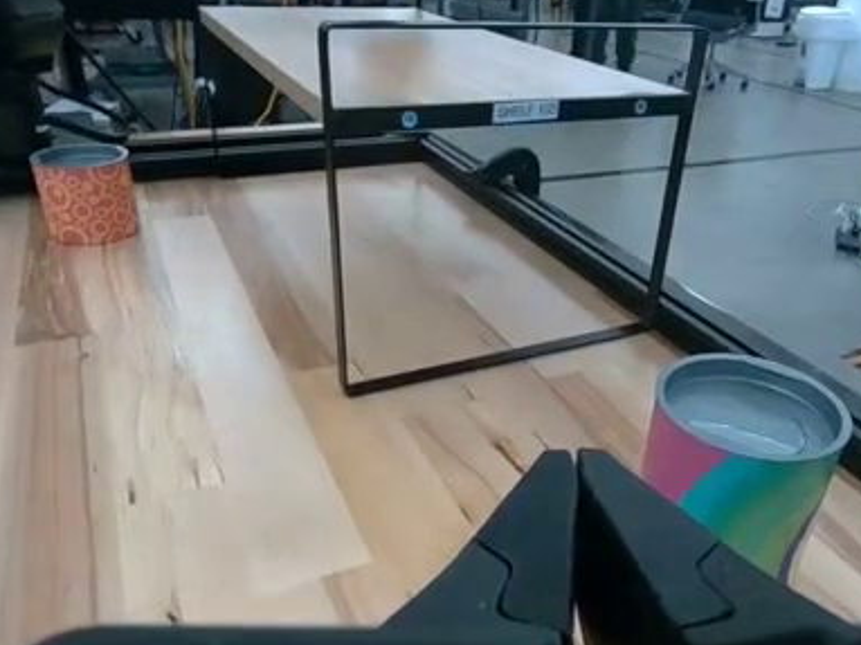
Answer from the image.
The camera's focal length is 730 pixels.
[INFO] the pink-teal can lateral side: right
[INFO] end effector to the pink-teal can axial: 0.102 m
